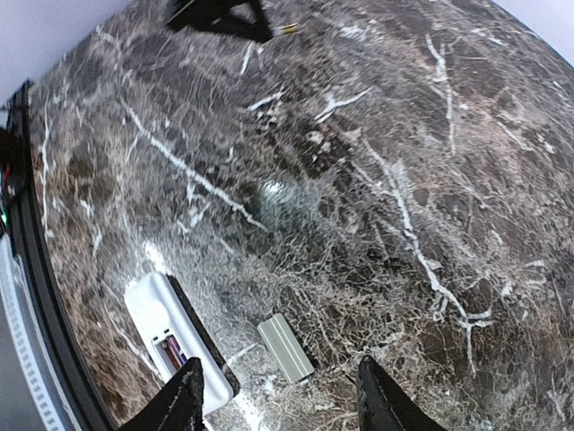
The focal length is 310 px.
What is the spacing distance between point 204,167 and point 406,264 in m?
0.207

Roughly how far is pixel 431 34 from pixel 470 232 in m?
0.244

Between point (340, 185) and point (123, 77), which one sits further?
point (123, 77)

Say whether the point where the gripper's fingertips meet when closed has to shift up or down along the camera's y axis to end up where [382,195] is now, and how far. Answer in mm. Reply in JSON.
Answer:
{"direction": "up", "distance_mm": 70}

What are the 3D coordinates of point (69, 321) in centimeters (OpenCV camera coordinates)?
(-23.4, 11.7, 27.5)

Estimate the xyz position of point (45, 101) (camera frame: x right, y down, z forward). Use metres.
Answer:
(-0.412, -0.203, 0.407)

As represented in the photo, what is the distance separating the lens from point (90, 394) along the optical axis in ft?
0.811

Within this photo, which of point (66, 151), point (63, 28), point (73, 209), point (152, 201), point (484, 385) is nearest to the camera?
point (484, 385)

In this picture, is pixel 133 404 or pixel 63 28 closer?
pixel 133 404

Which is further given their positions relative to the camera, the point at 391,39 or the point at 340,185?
the point at 391,39

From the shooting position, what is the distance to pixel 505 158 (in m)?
0.240

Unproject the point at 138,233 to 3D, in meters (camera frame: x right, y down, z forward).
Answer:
(-0.142, 0.017, 0.288)

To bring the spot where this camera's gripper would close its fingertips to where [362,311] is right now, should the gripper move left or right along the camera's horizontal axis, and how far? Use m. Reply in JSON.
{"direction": "right", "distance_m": 0.066}

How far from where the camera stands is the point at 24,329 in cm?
28.1

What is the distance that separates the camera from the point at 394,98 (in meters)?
0.279

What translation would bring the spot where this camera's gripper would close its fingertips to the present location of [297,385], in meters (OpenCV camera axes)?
(0.015, 0.084, 0.128)

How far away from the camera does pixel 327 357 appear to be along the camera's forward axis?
0.224 meters

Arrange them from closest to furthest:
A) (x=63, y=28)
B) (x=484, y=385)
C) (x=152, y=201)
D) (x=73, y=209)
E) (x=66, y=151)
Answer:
(x=484, y=385) < (x=152, y=201) < (x=73, y=209) < (x=66, y=151) < (x=63, y=28)

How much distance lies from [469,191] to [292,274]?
175 mm

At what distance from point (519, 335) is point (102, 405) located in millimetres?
405

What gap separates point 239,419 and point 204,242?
6.32 inches

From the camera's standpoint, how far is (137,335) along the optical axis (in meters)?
0.257

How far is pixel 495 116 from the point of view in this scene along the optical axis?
254 millimetres

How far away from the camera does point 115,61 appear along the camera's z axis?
1.271 feet

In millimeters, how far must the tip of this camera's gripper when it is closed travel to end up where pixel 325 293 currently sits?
151

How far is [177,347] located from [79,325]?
139mm

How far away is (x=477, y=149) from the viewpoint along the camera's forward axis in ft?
0.815
